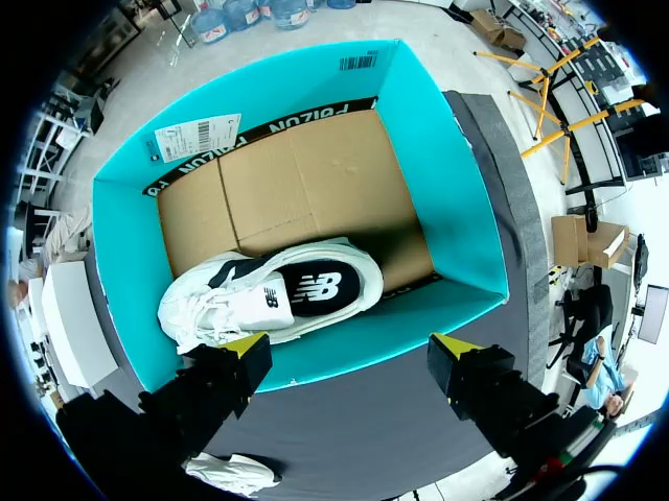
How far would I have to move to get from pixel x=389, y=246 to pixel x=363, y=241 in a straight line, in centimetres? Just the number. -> 3.7
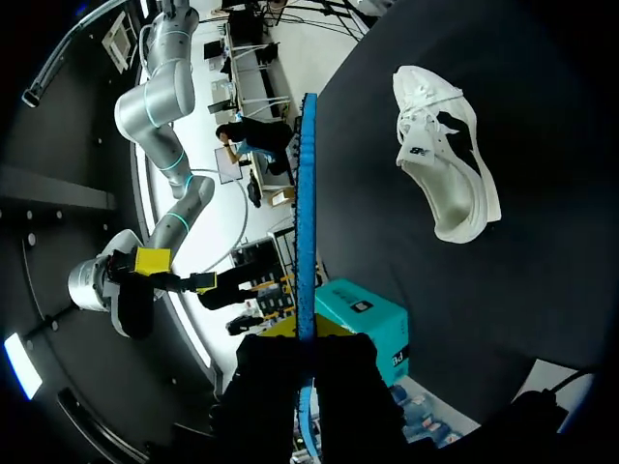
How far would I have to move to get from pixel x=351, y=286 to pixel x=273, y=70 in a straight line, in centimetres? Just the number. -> 386.5
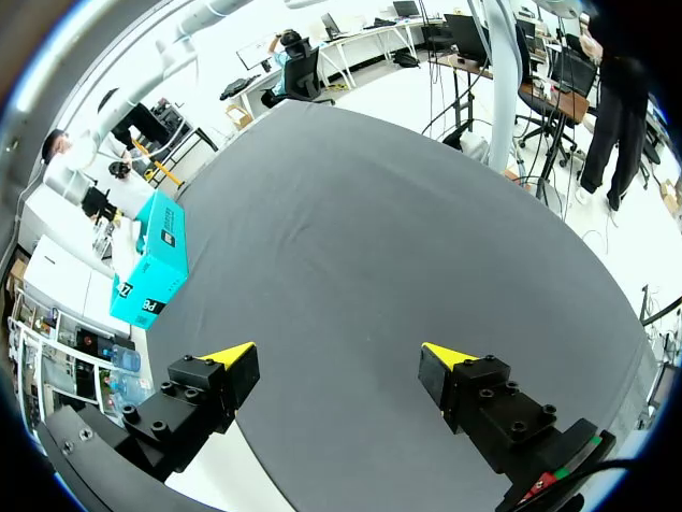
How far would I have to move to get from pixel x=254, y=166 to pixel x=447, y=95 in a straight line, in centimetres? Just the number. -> 235.3
